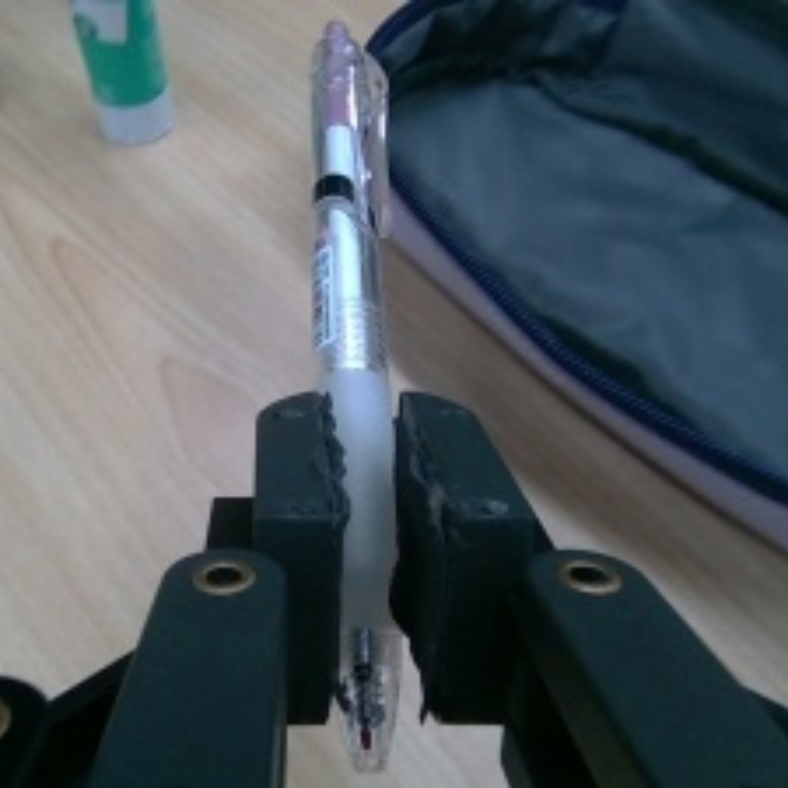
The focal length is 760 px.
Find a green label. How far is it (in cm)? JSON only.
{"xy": [113, 43], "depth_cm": 22.4}
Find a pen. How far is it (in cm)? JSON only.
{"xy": [348, 260], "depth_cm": 12.8}
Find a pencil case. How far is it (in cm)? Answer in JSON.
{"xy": [691, 169], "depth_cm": 23.0}
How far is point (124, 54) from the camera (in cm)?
22.7
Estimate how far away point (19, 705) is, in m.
0.06
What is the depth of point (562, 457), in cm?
18.7
